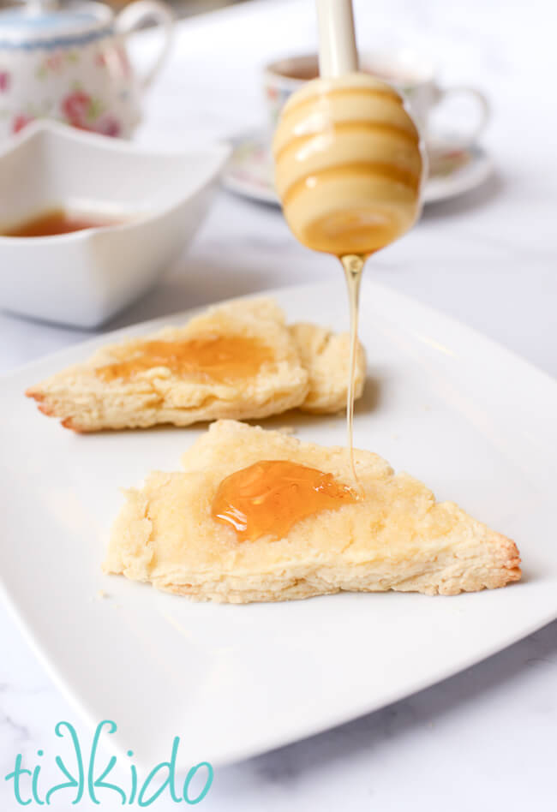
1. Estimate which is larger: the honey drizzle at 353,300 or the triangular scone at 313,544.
The triangular scone.
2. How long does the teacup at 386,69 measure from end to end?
Approximately 11.2 cm.
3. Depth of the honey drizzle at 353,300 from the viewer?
Approximately 38.2 cm.
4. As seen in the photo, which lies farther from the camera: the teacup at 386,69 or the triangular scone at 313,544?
The teacup.
